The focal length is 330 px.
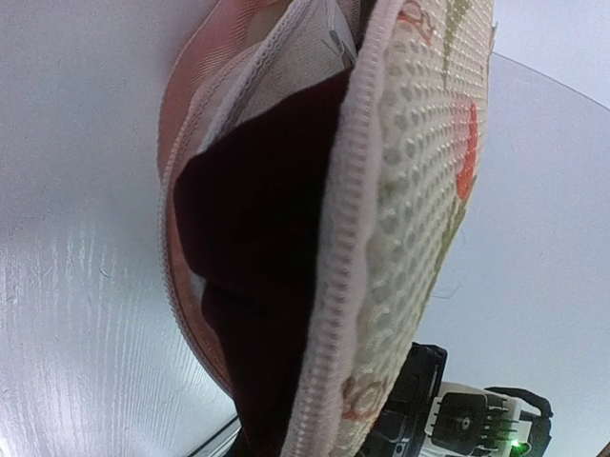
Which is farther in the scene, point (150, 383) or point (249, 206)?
point (150, 383)

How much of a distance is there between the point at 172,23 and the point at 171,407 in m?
0.23

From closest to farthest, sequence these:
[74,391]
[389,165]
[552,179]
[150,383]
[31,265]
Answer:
1. [389,165]
2. [31,265]
3. [74,391]
4. [150,383]
5. [552,179]

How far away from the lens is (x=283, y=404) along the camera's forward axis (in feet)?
0.20

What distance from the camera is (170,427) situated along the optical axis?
0.20 m

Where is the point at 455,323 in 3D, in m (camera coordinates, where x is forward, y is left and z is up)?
(0.709, -0.386, -0.244)

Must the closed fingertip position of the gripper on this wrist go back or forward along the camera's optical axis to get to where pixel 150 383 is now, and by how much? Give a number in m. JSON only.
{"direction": "forward", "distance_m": 0.065}

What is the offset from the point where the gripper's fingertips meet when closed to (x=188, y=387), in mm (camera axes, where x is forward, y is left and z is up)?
(109, 76, -64)

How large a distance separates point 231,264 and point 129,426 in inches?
6.72

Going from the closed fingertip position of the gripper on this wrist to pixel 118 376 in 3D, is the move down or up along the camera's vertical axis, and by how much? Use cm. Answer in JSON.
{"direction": "down", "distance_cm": 2.2}

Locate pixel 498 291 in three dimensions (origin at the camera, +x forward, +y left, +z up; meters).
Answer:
(0.663, -0.480, -0.162)

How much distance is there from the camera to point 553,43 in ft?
1.49

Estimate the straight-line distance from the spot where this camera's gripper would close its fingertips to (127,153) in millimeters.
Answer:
92

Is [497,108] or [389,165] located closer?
[389,165]

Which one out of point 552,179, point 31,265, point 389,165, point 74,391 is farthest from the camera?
point 552,179

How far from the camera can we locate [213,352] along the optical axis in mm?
77

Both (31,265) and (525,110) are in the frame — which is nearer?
(31,265)

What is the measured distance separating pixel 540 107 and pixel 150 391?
0.90m

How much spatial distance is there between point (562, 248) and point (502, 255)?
16.2 centimetres

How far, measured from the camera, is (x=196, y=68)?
0.330 ft

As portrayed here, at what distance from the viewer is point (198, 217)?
2.49 inches

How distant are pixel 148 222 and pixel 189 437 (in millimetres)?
239

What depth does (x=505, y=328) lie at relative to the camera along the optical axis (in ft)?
2.15

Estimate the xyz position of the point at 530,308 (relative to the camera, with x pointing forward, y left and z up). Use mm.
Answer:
(628, -562, -206)

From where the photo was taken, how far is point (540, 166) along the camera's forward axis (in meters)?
0.61

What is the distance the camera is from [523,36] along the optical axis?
49.8 centimetres

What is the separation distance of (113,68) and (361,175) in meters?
0.07
